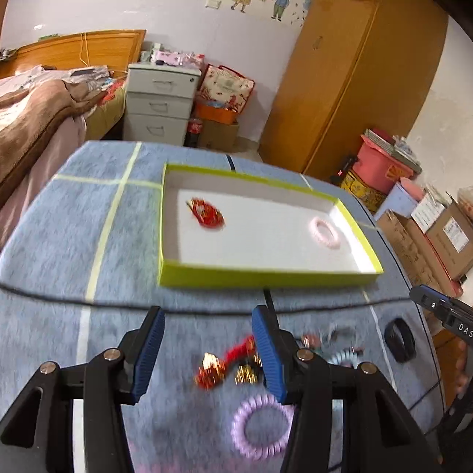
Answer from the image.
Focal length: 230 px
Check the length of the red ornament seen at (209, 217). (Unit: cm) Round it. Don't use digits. four centimetres
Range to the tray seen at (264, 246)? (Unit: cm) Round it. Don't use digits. twenty-five centimetres
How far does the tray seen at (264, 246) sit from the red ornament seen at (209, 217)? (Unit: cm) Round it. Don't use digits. seven centimetres
